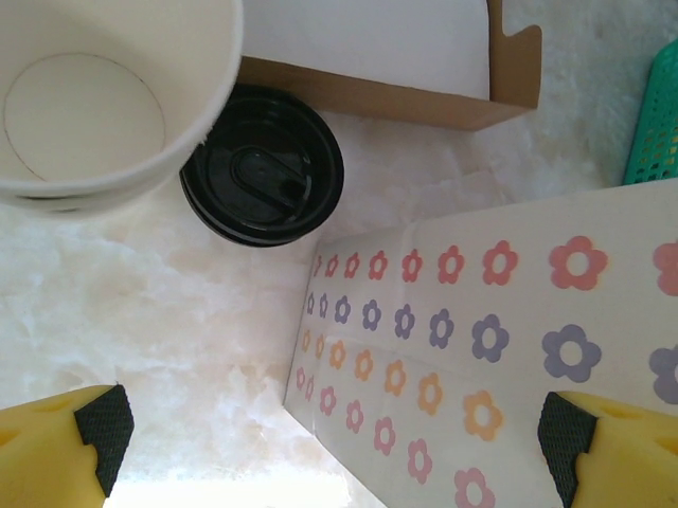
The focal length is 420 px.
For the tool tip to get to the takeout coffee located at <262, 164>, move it 42mm left, 15mm up and 168mm forward.
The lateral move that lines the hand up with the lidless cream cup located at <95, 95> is 104mm left.
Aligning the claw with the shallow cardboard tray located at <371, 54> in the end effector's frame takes 24mm right and 72mm up.
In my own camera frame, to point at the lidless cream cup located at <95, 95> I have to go up.
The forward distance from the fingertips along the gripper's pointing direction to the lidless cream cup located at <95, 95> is 121mm.
